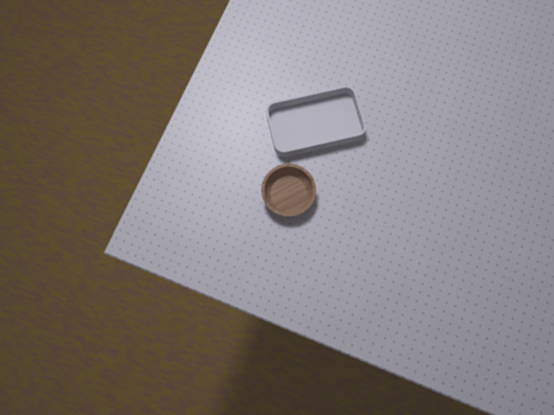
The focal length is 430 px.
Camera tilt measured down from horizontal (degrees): 76°
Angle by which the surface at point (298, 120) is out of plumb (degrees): 90°
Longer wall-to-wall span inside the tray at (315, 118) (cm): 12 centimeters
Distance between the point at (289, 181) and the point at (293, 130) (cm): 7 centimeters
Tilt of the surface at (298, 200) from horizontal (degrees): 1°
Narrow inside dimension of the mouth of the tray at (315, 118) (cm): 7 centimeters
